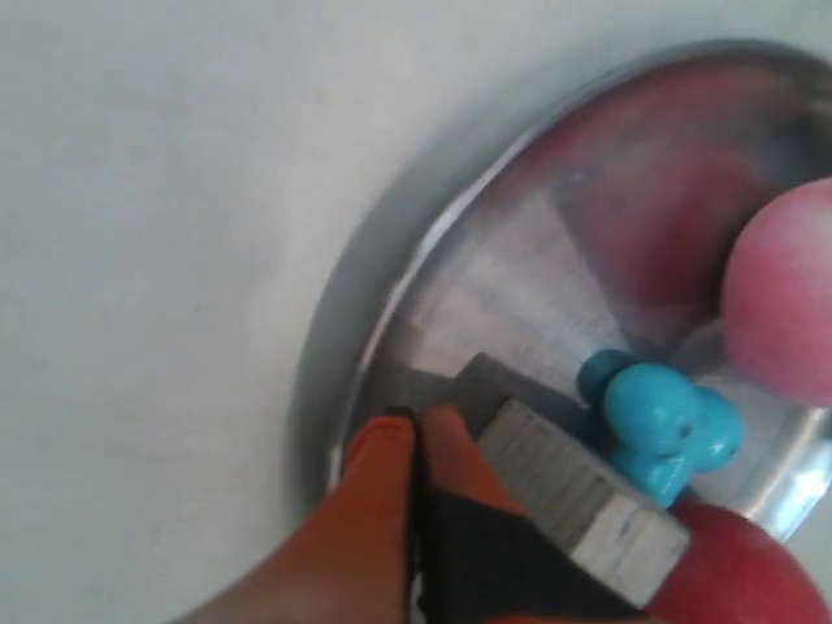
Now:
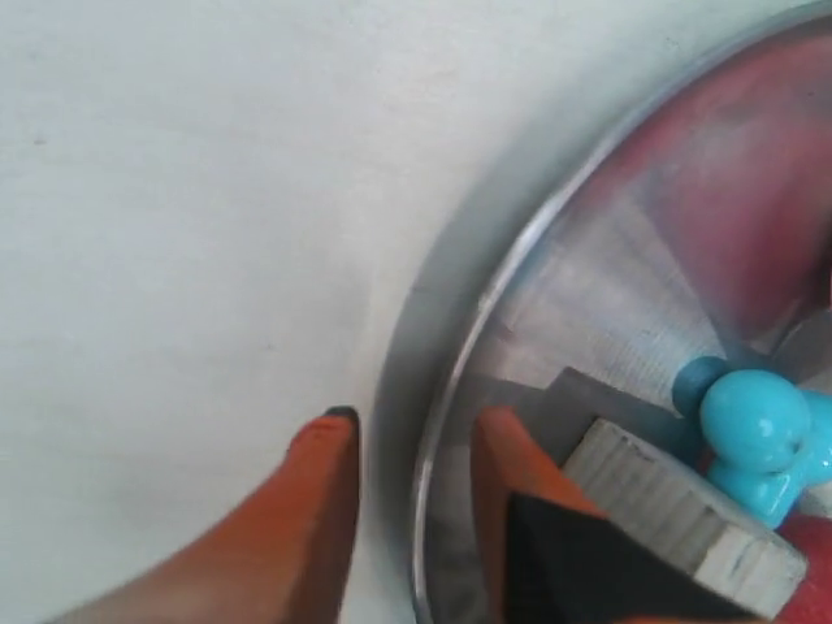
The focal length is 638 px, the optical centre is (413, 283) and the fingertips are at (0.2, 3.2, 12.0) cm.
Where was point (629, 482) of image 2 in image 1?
[534, 454]
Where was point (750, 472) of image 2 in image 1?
[646, 454]
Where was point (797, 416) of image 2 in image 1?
[689, 407]
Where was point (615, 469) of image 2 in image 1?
[522, 441]
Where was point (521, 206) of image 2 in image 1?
[437, 198]
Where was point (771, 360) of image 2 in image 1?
[669, 357]
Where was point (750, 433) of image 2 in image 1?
[647, 419]
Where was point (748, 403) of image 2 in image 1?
[646, 394]
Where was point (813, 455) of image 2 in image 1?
[701, 442]
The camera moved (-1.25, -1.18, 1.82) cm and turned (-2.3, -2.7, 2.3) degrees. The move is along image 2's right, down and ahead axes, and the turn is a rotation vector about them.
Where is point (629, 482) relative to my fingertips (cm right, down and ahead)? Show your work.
Same point in image 1: (534, 454)
Lens distortion: small
Without the rotation = (534, 454) rotated by (2.3, 2.7, -2.3) degrees = (570, 423)
Shift in x = 570 - 629 = -59 px
Pixels from centre = 570 - 413 = 157 px
Depth = (focal length * move right - pixels from centre * move ahead) / shift = (638 * (-1.25) - 157 * 1.82) / (-59) = (-797.5 - 285.74) / (-59) = -1083.24 / (-59) = 18.4 cm
Right of the camera = (x - centre x) * depth / focal length = (629 - 413) * 18.4 / 638 = 6.2 cm
Down from the camera = (y - centre y) * depth / focal length = (482 - 283) * 18.4 / 638 = 5.7 cm
From the fingertips = (right, down, depth) - fingertips = (6.2, 5.7, 18.4) - (0.2, 3.2, 12.0) = (6.0, 2.5, 6.4) cm
If I closed now, would that point be between the fingertips? no
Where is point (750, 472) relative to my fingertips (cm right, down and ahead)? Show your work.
Same point in image 1: (646, 454)
Lens distortion: small
Without the rotation = (646, 454) rotated by (2.3, 2.7, -2.3) degrees = (685, 420)
Shift in x = 685 - 750 = -65 px
Pixels from centre = 685 - 413 = 272 px
Depth = (focal length * move right - pixels from centre * move ahead) / shift = (638 * (-1.25) - 272 * 1.82) / (-65) = (-797.5 - 495.04) / (-65) = -1292.54 / (-65) = 19.9 cm
Right of the camera ~ 10.4 cm
Down from the camera ~ 5.8 cm
From the fingertips = (right, down, depth) - fingertips = (10.4, 5.8, 19.9) - (0.2, 3.2, 12.0) = (10.2, 2.6, 7.9) cm
If I closed now, would that point be between the fingertips? no
